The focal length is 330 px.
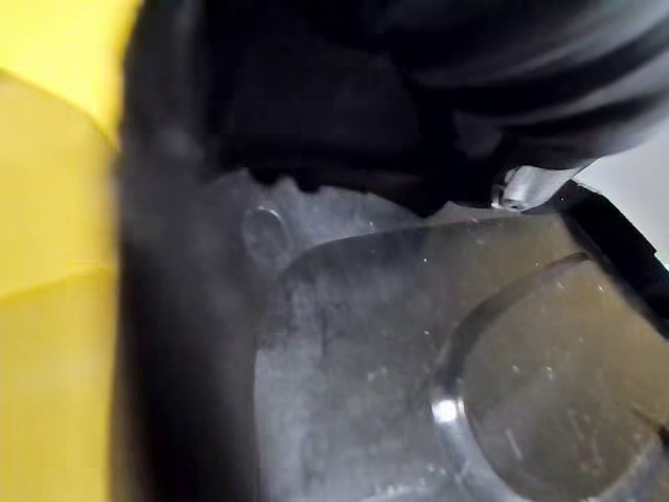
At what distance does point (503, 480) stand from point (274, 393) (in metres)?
0.06

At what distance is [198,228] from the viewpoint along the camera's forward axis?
76 millimetres

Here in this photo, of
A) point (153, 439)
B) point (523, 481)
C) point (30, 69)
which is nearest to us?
point (153, 439)

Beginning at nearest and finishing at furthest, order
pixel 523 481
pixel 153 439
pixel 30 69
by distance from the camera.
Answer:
pixel 153 439, pixel 523 481, pixel 30 69

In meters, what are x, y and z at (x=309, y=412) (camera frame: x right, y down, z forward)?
(-0.007, 0.030, 0.069)

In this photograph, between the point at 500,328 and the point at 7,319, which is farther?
the point at 500,328

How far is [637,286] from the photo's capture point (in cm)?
11.8

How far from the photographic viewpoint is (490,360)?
8.7 centimetres

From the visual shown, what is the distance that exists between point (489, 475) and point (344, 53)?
10.0 cm

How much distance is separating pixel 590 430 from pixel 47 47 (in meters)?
0.22

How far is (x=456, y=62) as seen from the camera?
0.214ft

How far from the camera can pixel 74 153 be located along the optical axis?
86 millimetres

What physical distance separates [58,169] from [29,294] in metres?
0.04

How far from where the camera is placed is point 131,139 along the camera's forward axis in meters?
0.07

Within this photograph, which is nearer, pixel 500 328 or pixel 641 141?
pixel 641 141

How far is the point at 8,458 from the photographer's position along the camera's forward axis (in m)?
0.05

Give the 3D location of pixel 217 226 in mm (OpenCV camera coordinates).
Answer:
(-30, -10, 79)

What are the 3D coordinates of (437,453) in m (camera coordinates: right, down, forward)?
(0.021, 0.041, 0.073)

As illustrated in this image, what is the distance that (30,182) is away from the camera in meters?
0.08

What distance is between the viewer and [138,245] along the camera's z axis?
6.6cm

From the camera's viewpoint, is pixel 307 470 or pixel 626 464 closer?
pixel 307 470

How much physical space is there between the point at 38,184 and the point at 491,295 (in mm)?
123
